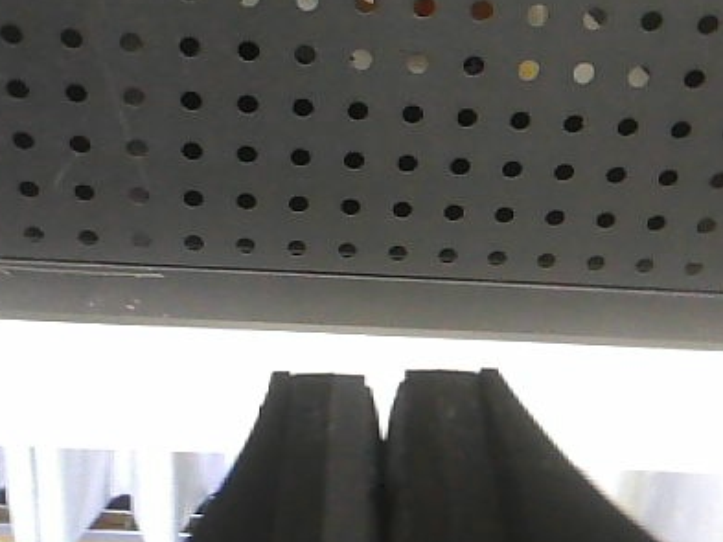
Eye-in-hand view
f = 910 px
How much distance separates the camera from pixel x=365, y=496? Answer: It's roughly 90 millimetres from the lens.
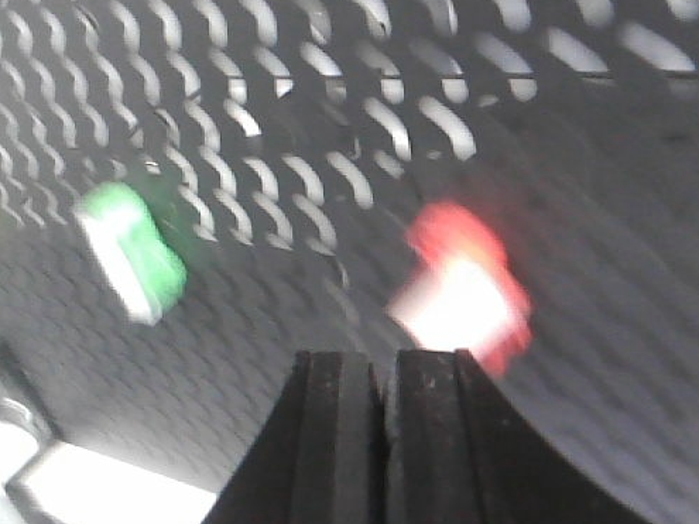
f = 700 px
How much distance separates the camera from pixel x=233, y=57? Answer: It's roughly 199 millimetres from the lens.
